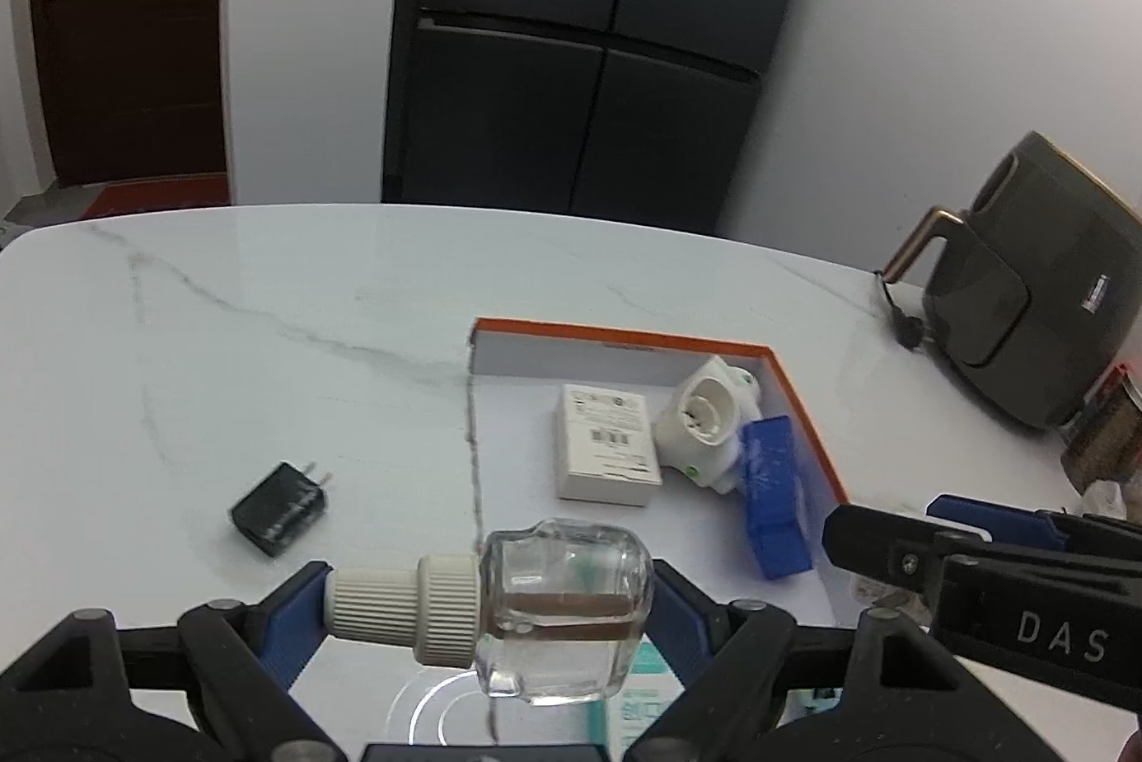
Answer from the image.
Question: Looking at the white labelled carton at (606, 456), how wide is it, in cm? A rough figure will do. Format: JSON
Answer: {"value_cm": 6}

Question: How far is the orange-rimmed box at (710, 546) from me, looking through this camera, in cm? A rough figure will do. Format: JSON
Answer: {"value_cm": 35}

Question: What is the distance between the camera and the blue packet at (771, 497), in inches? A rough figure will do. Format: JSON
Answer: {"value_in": 12}

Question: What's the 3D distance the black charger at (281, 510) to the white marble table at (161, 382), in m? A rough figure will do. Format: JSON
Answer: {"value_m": 0.16}

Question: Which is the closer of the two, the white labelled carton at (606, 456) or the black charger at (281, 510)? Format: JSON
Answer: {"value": "black charger"}

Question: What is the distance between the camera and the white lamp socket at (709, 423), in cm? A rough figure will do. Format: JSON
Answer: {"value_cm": 37}

